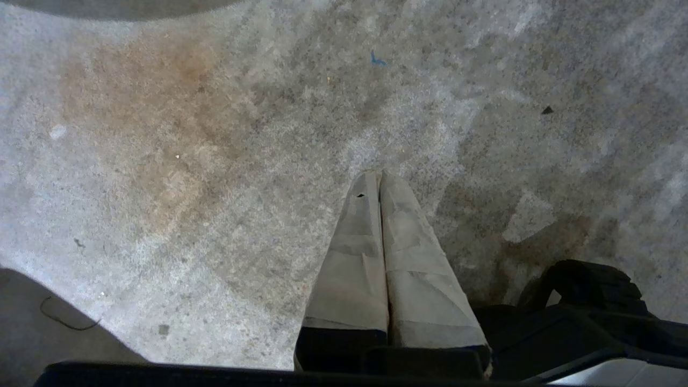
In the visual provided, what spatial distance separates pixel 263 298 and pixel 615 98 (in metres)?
0.581

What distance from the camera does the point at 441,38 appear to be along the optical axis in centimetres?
44.6

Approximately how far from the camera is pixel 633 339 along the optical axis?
0.325 m

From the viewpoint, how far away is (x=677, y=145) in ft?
1.553

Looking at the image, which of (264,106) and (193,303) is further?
(193,303)

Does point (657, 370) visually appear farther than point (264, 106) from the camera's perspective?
No

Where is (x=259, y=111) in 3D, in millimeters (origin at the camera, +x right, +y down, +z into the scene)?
(-117, -123, 478)

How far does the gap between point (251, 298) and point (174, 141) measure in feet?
0.874

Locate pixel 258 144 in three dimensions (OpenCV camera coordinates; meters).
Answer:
(-0.121, -0.080, 0.491)

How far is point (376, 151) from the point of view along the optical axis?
0.488 m

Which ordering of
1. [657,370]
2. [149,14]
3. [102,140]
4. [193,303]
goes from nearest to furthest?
[657,370]
[149,14]
[102,140]
[193,303]

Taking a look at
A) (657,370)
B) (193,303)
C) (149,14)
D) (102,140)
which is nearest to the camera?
(657,370)

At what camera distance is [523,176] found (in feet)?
1.614

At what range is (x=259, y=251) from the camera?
53.5cm

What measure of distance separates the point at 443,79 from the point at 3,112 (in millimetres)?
616

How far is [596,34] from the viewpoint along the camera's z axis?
1.440 ft

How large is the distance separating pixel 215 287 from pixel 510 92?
1.709ft

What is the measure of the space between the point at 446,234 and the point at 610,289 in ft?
0.682

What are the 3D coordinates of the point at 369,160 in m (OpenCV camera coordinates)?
(0.035, -0.056, 0.492)

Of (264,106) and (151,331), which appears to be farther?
(151,331)

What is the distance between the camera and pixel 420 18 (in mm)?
441

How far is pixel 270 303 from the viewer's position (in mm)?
560

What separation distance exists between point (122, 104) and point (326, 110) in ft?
0.936
